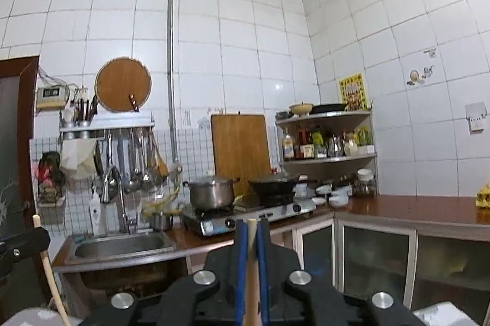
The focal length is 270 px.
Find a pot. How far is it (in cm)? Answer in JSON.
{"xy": [209, 193], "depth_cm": 136.7}
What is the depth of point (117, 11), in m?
1.494
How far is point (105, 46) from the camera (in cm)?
145.7
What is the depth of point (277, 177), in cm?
158.4
